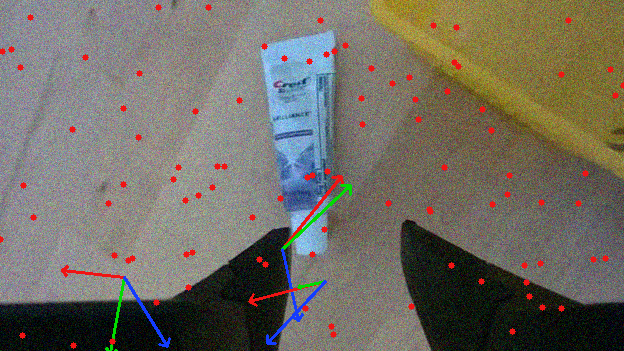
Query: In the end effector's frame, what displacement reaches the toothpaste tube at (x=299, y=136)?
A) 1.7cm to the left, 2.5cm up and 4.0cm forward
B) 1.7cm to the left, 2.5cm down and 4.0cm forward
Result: A) 1.7cm to the left, 2.5cm up and 4.0cm forward
